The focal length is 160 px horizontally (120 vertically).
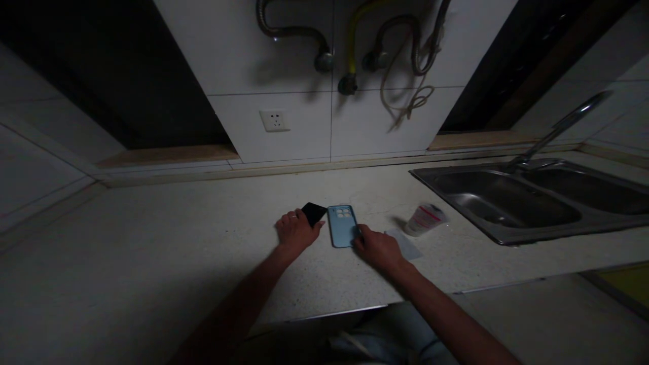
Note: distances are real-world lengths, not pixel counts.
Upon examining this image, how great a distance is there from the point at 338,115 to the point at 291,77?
0.195 m

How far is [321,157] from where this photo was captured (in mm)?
677

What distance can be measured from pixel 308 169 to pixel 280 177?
12.6cm

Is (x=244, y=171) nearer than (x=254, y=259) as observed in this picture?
No

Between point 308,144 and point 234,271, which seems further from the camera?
point 308,144

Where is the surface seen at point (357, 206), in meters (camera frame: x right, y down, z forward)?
(0.120, 0.105, 0.534)

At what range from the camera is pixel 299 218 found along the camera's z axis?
435mm

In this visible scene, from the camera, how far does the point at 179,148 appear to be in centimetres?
65.2

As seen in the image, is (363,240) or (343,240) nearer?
(363,240)

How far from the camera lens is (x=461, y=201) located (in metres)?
0.746

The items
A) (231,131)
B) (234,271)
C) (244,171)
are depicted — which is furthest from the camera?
(244,171)

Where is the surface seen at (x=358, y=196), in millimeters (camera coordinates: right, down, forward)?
(135, 65, 575)

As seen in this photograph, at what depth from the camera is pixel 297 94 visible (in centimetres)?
47.9

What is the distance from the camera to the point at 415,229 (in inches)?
15.76

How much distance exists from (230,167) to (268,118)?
313 mm

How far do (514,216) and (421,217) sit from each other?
661mm

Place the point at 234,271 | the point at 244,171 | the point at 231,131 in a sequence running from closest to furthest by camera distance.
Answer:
the point at 234,271
the point at 231,131
the point at 244,171

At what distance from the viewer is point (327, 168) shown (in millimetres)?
711

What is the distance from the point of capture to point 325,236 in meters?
0.422

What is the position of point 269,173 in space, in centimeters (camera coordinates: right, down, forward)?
(-22.4, -5.8, 67.9)

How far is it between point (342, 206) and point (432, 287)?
303 mm

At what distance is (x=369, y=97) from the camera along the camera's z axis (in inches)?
20.28

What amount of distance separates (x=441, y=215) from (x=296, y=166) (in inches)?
21.14
